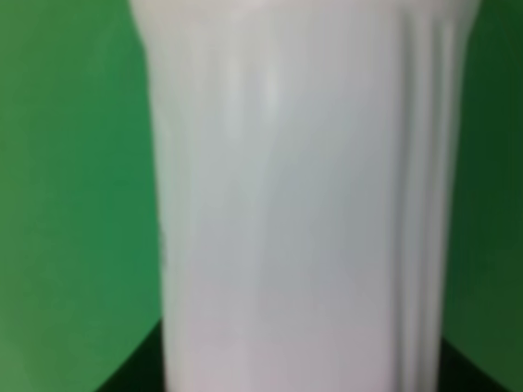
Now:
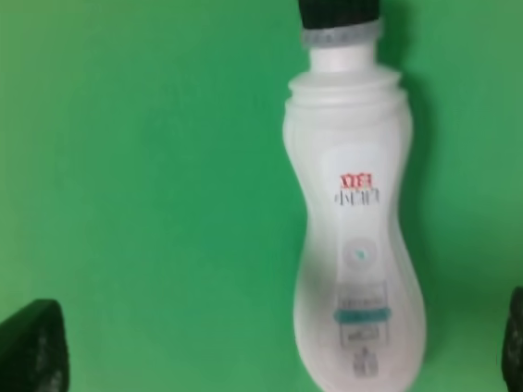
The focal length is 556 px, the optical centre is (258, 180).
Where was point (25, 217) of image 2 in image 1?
out of view
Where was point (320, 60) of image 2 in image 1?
out of view
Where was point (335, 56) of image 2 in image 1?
out of view
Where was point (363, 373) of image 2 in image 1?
out of view
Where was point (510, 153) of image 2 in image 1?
out of view
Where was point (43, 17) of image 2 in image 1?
out of view
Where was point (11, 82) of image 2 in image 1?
out of view
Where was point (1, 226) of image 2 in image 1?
out of view
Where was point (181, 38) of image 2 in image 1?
out of view
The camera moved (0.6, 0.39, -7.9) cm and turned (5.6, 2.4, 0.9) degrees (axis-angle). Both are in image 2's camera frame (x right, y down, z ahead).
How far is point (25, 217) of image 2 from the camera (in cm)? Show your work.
Match in image 1: out of view, so can't triangulate
Depth: about 21.3 cm
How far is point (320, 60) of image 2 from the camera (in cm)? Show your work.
Match in image 1: out of view, so can't triangulate
Depth: about 17.0 cm
